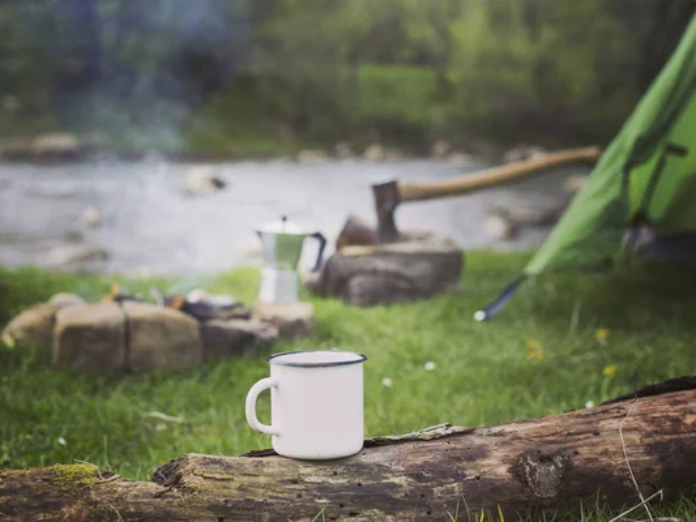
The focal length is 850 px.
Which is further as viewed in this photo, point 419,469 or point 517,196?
point 517,196

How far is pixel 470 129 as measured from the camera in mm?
5207

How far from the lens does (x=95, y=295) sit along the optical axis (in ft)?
13.5

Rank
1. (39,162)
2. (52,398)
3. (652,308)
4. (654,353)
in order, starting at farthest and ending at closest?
(39,162) > (652,308) > (654,353) > (52,398)

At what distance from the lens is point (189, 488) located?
1192 millimetres

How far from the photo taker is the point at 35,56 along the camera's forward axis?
4457 millimetres

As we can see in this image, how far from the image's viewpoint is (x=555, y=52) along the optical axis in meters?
5.19

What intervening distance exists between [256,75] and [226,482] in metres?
3.92

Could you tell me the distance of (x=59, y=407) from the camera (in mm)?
2420

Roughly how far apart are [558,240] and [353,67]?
89.2 inches

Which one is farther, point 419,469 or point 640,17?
point 640,17

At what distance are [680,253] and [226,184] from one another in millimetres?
2500

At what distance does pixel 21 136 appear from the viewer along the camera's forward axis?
443cm

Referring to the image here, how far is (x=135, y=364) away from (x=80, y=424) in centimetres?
60

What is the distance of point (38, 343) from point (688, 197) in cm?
310

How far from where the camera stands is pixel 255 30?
487 cm

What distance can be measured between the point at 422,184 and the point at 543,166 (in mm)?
587

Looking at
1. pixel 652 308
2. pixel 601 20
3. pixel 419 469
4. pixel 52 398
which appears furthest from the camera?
pixel 601 20

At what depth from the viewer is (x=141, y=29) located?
4.58 meters

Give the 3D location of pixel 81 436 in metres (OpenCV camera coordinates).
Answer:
(-0.69, 0.46, 2.20)

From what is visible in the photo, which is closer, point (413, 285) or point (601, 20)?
point (413, 285)

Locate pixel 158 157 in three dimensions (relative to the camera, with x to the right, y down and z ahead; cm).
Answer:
(-105, -57, 467)

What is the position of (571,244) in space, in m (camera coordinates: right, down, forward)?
(0.83, -0.06, 3.16)
